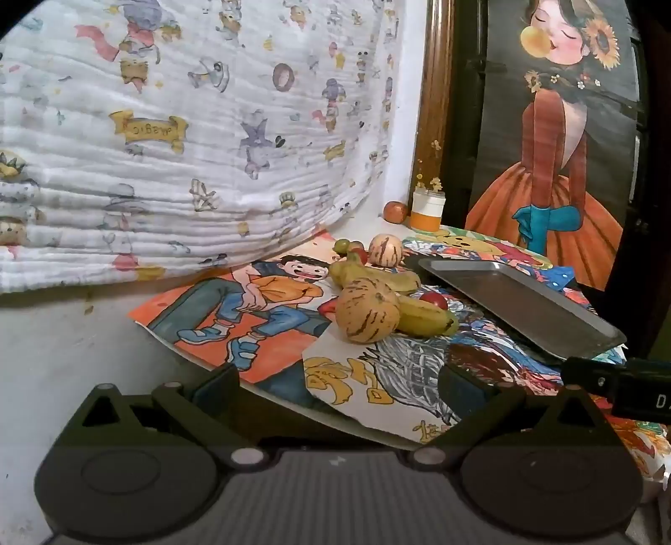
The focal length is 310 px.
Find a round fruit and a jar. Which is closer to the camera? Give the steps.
Round fruit: at (367, 307), depth ≈ 23.2 cm
Jar: at (427, 203), depth ≈ 71.6 cm
Compare the depths: 23.2 < 71.6
Closer: round fruit
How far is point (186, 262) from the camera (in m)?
0.26
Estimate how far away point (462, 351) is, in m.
0.25
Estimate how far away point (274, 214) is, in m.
0.35
